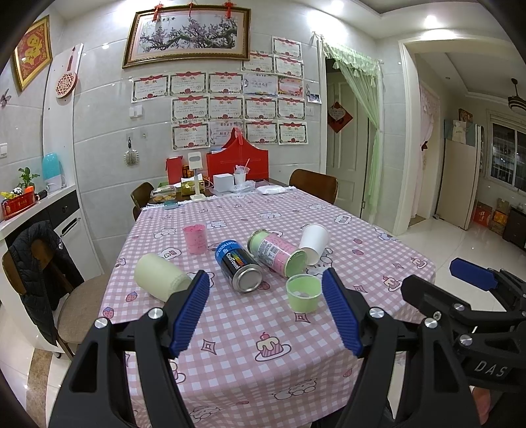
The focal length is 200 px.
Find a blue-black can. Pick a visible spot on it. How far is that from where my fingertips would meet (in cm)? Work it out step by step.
Where the fingertips would meet: at (264, 273), depth: about 13.1 cm
Blue-black can: at (239, 266), depth: about 35.1 cm
Forward = object depth - fingertip depth = 35.1 - 13.1 = 22.0 cm
Right of the fingertips: about -4.4 cm
Down from the fingertips: about 4.6 cm
Straight-line distance = sqrt(forward^2 + right^2 + down^2) = sqrt(22.0^2 + (-4.4)^2 + 4.6^2) = 22.9 cm
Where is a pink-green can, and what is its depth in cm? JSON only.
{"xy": [278, 254], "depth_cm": 39.6}
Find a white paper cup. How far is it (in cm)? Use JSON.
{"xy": [314, 243], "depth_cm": 44.3}
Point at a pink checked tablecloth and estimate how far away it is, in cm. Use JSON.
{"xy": [250, 359], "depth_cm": 23.6}
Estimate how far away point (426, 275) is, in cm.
36.7
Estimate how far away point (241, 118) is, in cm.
137.7
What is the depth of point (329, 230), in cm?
62.3
